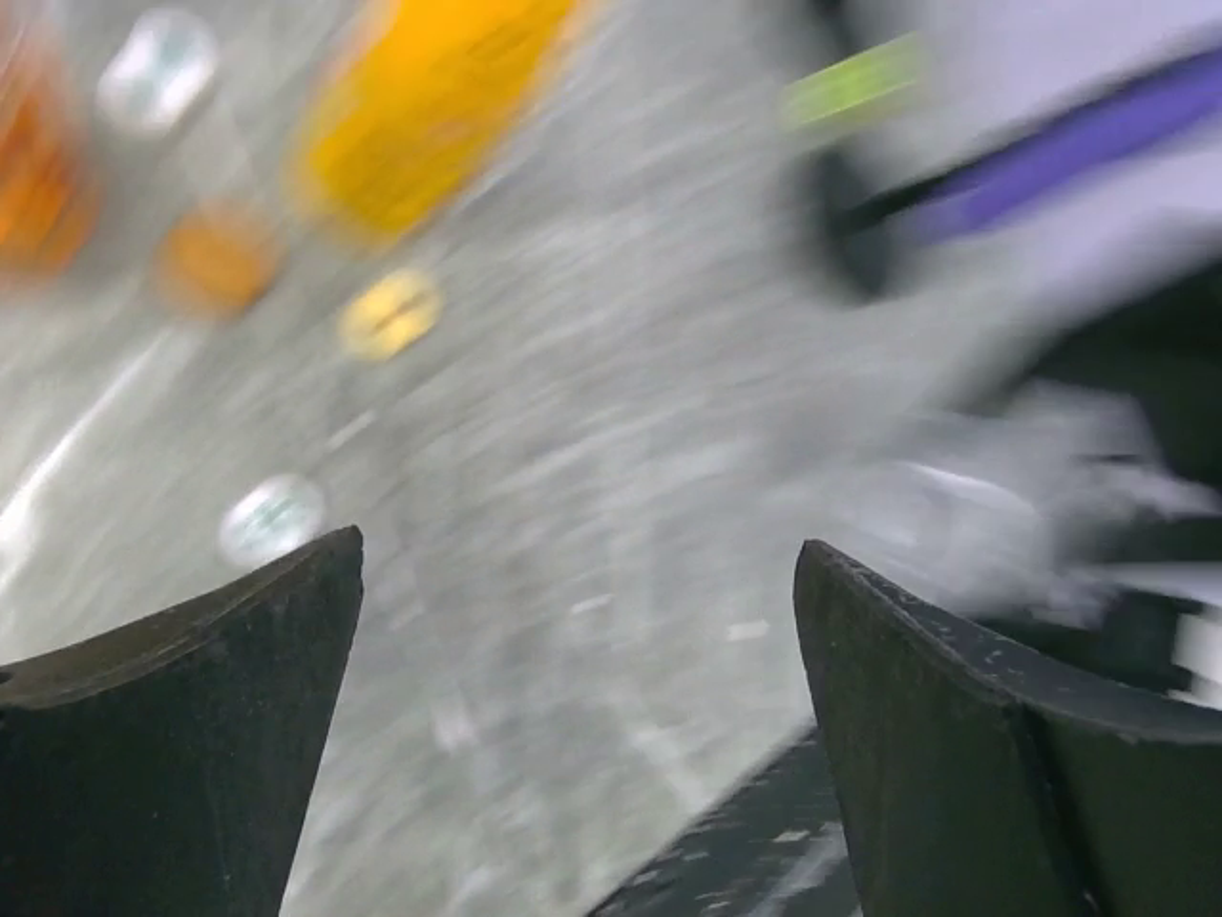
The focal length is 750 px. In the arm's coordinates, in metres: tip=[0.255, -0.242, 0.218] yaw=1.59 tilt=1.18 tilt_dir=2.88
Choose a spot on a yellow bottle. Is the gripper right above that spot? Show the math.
Yellow bottle: at (434, 81)
Spot straight below the gripper: (331, 587)
Offset right in the picture: about -0.014 m (measured in the arm's xy plane; from this camera angle, the point appears right of the landing spot)
Offset up in the picture: about 0.148 m
Picture right, in the arm's axes = (cos(yaw), sin(yaw)) = (cos(1.59), sin(1.59)) = (-0.019, 1.000)
Picture up, in the arm's axes = (-sin(yaw), cos(yaw)) = (-1.000, -0.019)
Move = offset right * picture right + offset up * picture up = -0.014 * (-0.019, 1.000) + 0.148 * (-1.000, -0.019) = (-0.148, -0.017) m
New position = tip + move = (0.255, -0.242) + (-0.148, -0.017) = (0.107, -0.259) m
Distance to move = sqrt((-0.148)^2 + (-0.017)^2) = 0.149 m
Lined up (within 0.02 m)? 0.149 >= 0.02, so no
